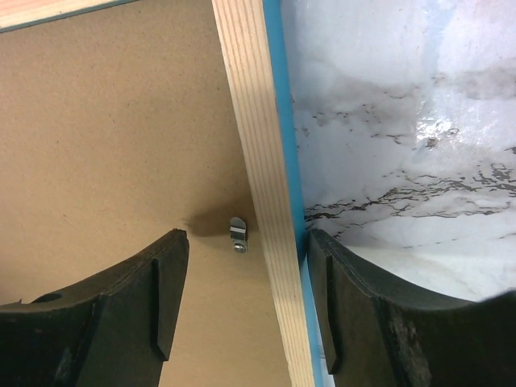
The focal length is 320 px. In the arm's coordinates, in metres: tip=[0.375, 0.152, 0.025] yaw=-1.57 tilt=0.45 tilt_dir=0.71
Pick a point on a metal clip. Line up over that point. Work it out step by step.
Metal clip: at (237, 225)
Spot straight below the gripper: (251, 229)
Offset right in the picture ≈ -0.007 m
Offset up in the picture ≈ 0.001 m
Picture right, in the arm's axes = (cos(yaw), sin(yaw)) = (cos(-1.57), sin(-1.57)) = (0.001, -1.000)
Picture up, in the arm's axes = (-sin(yaw), cos(yaw)) = (1.000, 0.001)
Move = offset right · picture right + offset up · picture up = -0.007 · (0.001, -1.000) + 0.001 · (1.000, 0.001) = (0.001, 0.007) m
New position = tip + move = (0.375, 0.152) + (0.001, 0.007) = (0.376, 0.159) m
Length of the move = √(0.001² + 0.007²) = 0.007 m
Lined up to begin with (within 0.02 m)? 0.007 < 0.02, so yes
